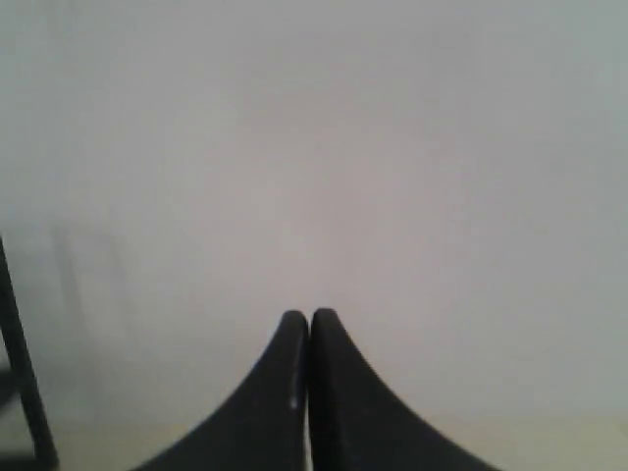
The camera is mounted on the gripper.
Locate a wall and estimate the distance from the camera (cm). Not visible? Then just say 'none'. column 315, row 147, 62.9 centimeters
